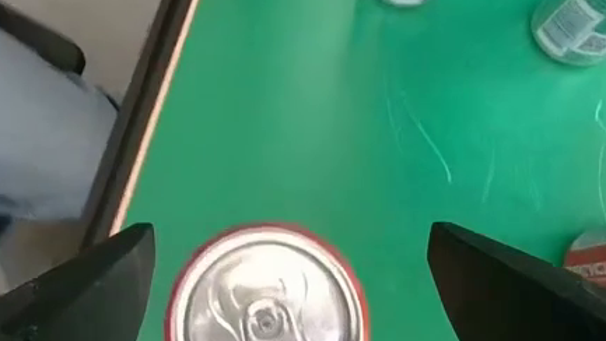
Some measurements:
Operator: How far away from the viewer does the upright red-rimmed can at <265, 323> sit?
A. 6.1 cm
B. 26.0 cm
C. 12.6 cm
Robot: C. 12.6 cm
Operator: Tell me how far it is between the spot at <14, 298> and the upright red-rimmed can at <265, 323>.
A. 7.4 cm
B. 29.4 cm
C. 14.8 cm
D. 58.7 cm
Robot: A. 7.4 cm
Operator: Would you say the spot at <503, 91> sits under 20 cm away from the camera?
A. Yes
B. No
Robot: B. No
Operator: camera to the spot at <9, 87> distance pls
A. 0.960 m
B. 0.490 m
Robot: B. 0.490 m
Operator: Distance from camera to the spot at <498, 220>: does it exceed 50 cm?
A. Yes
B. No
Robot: B. No
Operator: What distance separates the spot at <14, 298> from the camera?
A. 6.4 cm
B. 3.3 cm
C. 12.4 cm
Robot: A. 6.4 cm
